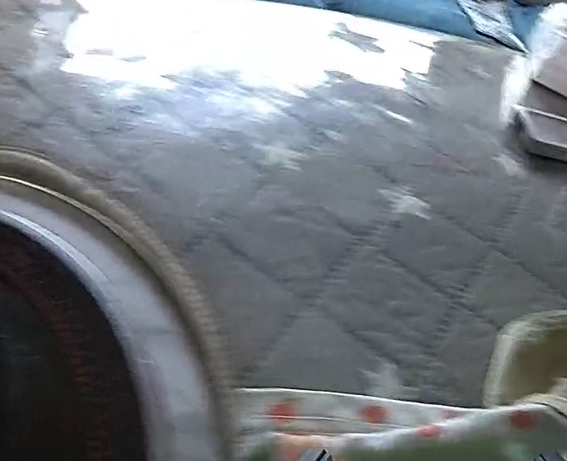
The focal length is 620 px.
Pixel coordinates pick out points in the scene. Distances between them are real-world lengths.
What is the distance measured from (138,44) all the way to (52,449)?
266 millimetres

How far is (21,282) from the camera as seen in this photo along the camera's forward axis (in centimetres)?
23.6

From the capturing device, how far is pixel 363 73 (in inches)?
16.24

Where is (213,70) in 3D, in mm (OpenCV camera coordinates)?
(-46, -99, 373)

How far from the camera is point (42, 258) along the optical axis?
247 millimetres

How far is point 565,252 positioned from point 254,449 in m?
0.226

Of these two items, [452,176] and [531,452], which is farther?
[452,176]

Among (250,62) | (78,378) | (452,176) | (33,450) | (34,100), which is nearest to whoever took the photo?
(33,450)

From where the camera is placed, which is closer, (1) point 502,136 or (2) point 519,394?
(2) point 519,394

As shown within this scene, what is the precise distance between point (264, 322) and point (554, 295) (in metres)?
0.160

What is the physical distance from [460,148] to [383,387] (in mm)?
197

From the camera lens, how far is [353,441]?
19.7 cm

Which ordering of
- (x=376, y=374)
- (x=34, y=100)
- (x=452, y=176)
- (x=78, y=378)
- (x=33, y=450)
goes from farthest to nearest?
(x=452, y=176) > (x=34, y=100) > (x=376, y=374) > (x=78, y=378) > (x=33, y=450)

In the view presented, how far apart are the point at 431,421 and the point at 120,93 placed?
24.3 centimetres

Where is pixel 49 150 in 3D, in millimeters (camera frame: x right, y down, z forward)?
(-118, -42, 291)

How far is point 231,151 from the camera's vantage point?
0.319 meters

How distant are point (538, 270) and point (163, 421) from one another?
0.214 metres

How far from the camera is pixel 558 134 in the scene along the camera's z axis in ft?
1.365

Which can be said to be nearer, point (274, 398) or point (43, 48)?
point (274, 398)

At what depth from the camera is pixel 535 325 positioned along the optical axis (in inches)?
9.78

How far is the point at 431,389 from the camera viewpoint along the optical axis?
0.238 meters

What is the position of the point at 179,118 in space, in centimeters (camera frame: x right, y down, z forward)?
(-5.8, -6.1, 33.0)

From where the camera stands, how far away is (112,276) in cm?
24.5
